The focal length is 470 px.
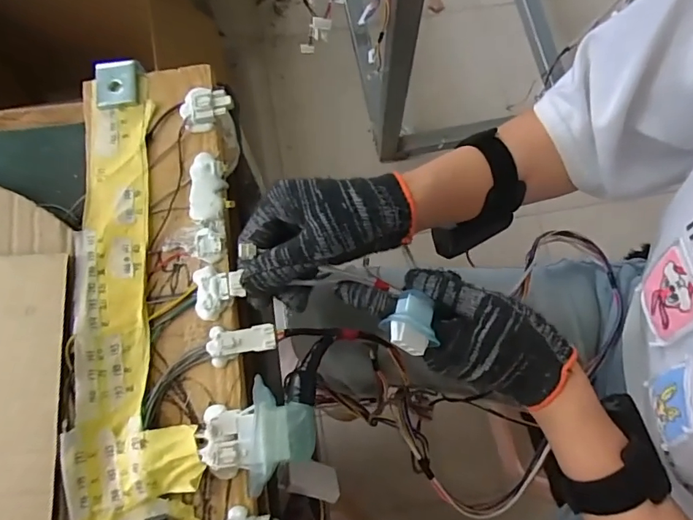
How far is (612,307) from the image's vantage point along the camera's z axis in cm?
49.3

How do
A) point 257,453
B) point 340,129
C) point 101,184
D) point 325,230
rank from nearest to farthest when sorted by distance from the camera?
point 257,453, point 325,230, point 101,184, point 340,129

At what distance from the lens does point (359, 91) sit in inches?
46.22

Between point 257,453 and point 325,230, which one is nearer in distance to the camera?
point 257,453

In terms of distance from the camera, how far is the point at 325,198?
1.006 feet

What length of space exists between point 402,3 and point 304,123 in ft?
2.002

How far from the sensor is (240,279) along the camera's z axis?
1.006ft

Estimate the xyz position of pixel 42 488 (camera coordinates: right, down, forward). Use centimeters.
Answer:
(-18.3, 13.7, 28.2)

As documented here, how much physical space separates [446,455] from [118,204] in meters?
0.912

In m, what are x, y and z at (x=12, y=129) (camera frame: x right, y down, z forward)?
(-0.268, -0.105, 0.376)

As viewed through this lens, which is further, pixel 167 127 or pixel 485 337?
pixel 167 127

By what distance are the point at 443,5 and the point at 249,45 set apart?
53.1 centimetres

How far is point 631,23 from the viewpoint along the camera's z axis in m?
0.313

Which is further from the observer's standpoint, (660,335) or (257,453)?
(660,335)

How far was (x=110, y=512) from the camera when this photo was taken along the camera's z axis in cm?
28.2

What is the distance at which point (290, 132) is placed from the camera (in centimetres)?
120.2

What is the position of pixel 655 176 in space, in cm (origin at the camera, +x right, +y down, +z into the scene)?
(24.7, -6.7, 37.4)

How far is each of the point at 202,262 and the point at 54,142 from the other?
0.174 m

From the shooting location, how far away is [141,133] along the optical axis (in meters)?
0.351

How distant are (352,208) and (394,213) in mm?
28

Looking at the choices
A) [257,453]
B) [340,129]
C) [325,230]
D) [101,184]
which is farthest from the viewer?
[340,129]

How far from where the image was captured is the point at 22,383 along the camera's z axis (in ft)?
0.965

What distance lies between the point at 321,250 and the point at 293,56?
112.8cm
